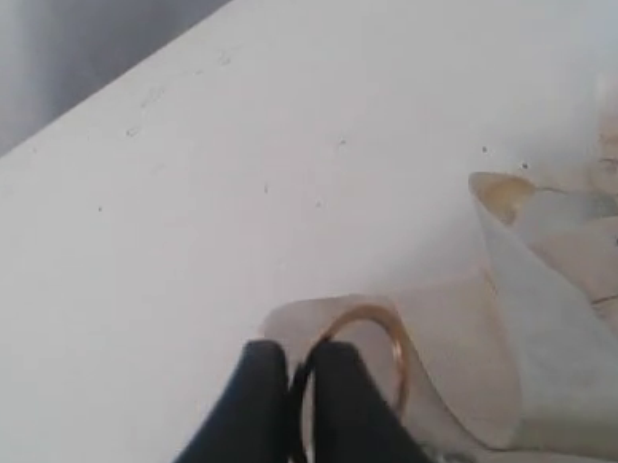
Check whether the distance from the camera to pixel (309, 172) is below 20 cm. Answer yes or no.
no

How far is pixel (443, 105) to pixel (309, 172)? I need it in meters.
0.09 m

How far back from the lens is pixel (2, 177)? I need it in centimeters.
45 cm

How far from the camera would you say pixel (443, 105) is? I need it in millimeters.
441 mm

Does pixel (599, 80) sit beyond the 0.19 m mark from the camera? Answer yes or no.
yes

